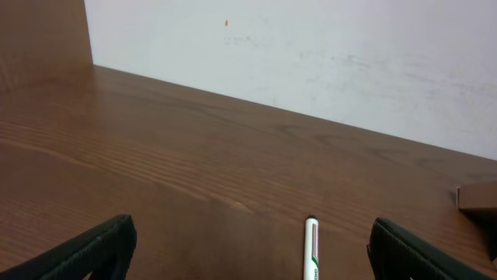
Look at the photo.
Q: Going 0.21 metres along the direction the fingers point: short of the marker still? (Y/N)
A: N
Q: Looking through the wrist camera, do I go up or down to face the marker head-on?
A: down
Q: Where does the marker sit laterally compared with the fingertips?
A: 0.065 metres to the right
